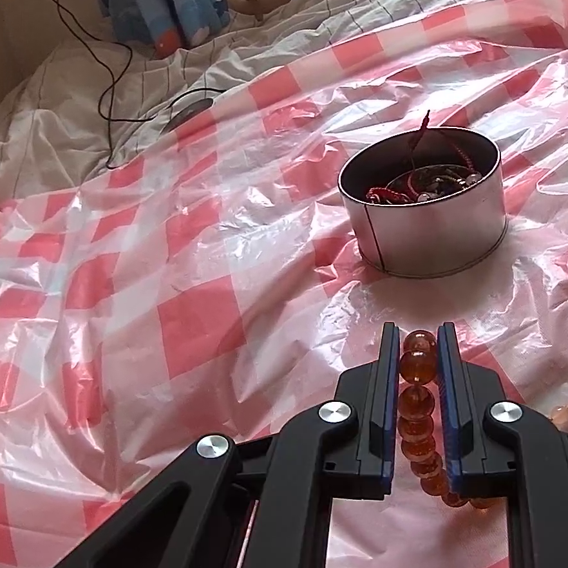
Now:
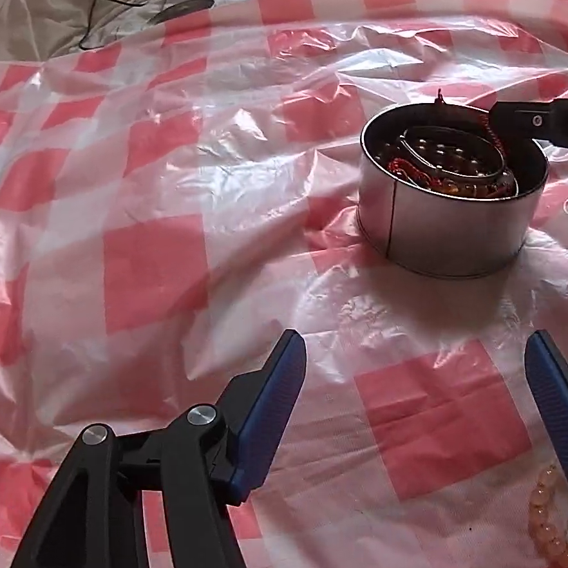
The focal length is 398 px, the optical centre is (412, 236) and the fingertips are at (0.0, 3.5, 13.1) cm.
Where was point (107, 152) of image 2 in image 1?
[150, 247]
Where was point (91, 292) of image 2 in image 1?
[153, 352]
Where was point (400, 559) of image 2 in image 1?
[423, 524]
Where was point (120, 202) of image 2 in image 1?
[166, 281]
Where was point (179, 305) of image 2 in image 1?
[222, 346]
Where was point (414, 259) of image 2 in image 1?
[405, 267]
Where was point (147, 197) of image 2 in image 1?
[186, 272]
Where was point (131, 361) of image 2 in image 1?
[190, 396]
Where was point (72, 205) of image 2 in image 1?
[129, 293]
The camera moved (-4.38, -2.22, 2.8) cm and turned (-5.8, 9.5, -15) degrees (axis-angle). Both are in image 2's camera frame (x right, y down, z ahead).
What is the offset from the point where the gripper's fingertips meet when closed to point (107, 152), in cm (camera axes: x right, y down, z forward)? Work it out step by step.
Match in image 1: (150, 247)
Lens distortion: too large to triangulate
Depth by eye: about 20.7 cm
Right of the camera: about -20.7 cm
Down from the camera: about -5.6 cm
From the fingertips = (right, down, depth) - fingertips = (-20.7, -5.6, 20.7) - (0.0, 3.5, 13.1) = (-20.7, -9.1, 7.6) cm
Between the fingers? no
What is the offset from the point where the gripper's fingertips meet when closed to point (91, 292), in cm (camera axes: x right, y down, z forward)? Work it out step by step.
Match in image 1: (153, 352)
Lens distortion: too large to triangulate
Depth by eye: about 14.3 cm
Right of the camera: about -15.4 cm
Down from the camera: about 2.7 cm
From the fingertips = (right, down, depth) - fingertips = (-15.4, 2.7, 14.3) - (0.0, 3.5, 13.1) = (-15.4, -0.8, 1.2) cm
Between the fingers? no
